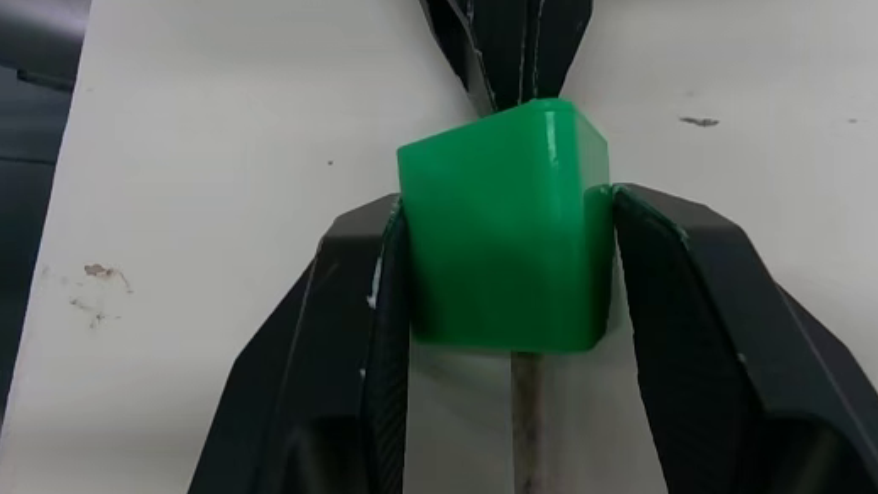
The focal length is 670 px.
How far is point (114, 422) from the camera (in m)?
0.092
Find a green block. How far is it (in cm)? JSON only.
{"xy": [504, 193], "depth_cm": 8.2}
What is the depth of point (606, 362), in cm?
9.6
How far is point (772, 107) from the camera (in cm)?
11.1
